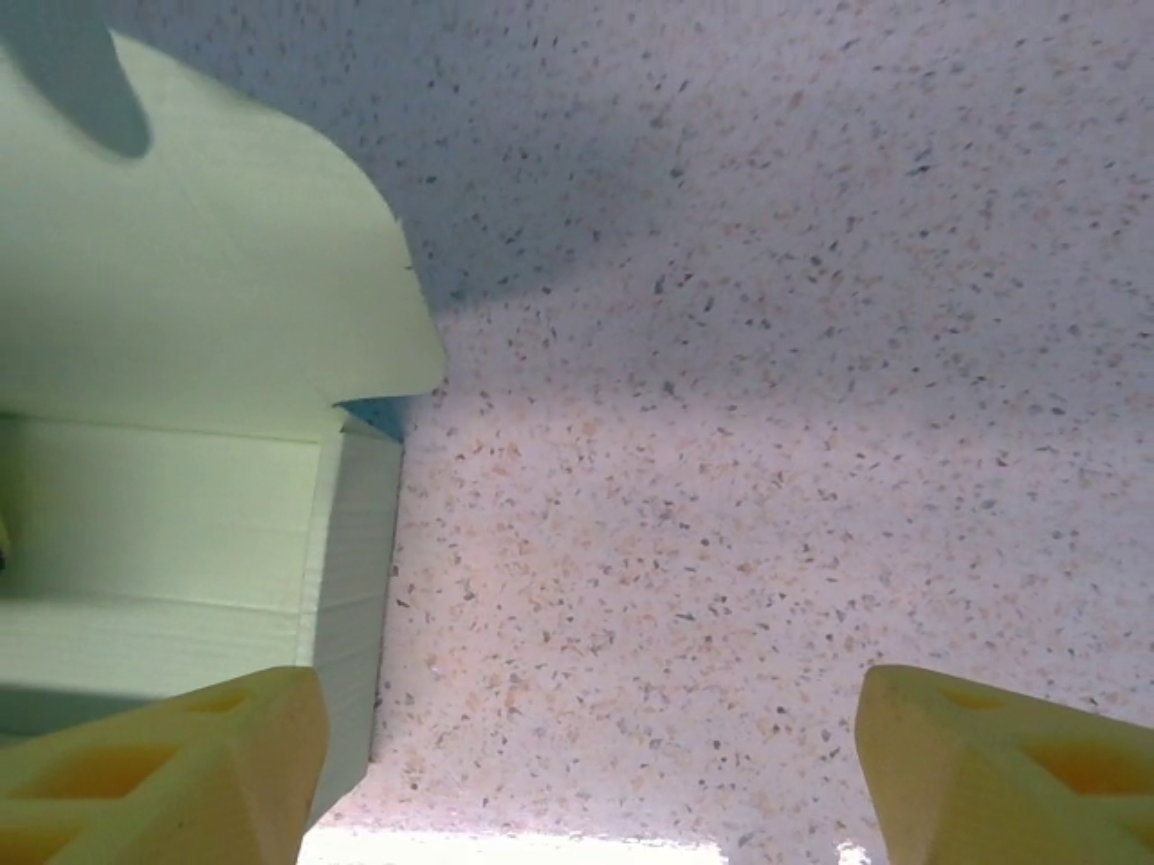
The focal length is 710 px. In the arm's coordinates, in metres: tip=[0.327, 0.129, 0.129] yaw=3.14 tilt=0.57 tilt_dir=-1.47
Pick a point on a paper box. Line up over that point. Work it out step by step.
Paper box: at (170, 469)
Where the gripper would land: (615, 600)
Error right in the picture ~ -0.141 m
Error up in the picture ~ 0.041 m
Picture right, in the arm's axes = (cos(yaw), sin(yaw)) = (cos(3.14), sin(3.14)) = (-1.000, 0.002)
Picture up, in the arm's axes = (-sin(yaw), cos(yaw)) = (-0.002, -1.000)
Move = error right * picture right + error up * picture up = -0.141 * (-1.000, 0.002) + 0.041 * (-0.002, -1.000) = (0.141, -0.041) m
Target = tip + move = (0.327, 0.129) + (0.141, -0.041) = (0.468, 0.088) m
Length of the move = sqrt(0.141**2 + (-0.041)**2) = 0.147 m
Lined up before the move (within 0.02 m)? 0.147 >= 0.02, so no
